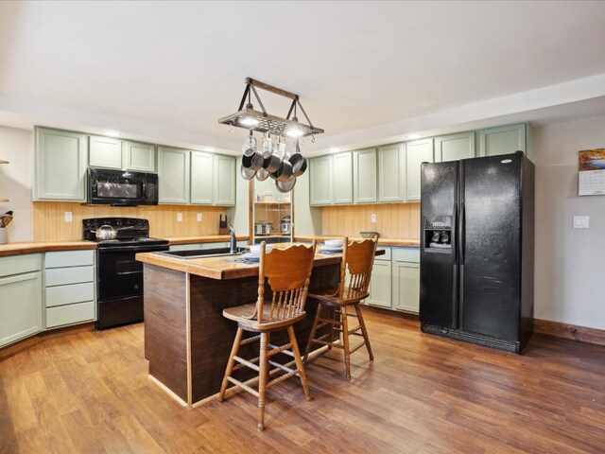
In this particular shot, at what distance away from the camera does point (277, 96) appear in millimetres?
3191

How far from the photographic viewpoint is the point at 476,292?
124 inches

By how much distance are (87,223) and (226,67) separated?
8.89 feet

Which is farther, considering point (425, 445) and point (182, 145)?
point (182, 145)

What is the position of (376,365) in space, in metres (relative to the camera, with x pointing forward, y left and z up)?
(2.71, -0.58, -1.09)

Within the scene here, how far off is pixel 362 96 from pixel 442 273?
1.86 metres

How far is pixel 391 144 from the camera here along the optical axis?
4.35 m

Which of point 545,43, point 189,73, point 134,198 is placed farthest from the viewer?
point 134,198

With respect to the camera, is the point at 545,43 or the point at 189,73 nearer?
the point at 545,43

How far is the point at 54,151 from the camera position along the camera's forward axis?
360cm

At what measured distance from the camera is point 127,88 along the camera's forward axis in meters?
2.98

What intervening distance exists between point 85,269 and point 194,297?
2175 mm

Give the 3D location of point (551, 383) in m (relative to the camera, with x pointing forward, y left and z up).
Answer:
(2.42, -1.75, -1.10)

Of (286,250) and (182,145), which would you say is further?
(182,145)

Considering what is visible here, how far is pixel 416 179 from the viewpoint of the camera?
13.6 ft

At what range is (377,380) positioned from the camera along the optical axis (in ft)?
8.07

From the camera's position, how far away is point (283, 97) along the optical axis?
127 inches

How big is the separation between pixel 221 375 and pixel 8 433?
1128mm

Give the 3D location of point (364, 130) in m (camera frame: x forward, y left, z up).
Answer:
(4.34, -0.78, 1.22)

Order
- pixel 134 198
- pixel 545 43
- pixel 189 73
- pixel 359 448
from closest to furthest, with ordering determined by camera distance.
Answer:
pixel 359 448 → pixel 545 43 → pixel 189 73 → pixel 134 198

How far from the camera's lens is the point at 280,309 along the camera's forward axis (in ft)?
6.88

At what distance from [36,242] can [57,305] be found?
778mm

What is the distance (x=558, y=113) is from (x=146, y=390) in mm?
4050
